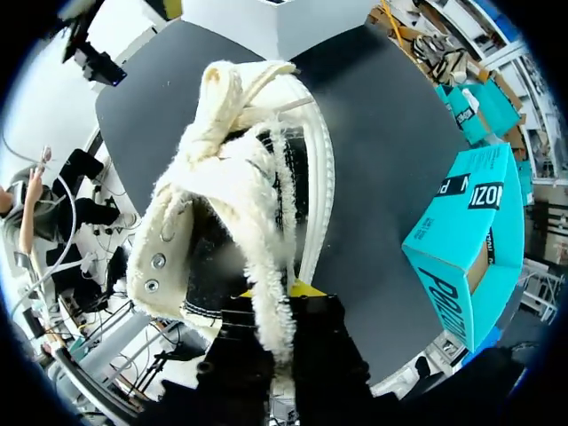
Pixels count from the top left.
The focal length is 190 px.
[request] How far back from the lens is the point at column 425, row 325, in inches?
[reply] Roughly 12.1 in.
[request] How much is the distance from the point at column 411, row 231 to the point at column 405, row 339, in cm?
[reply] Roughly 29.0 cm.
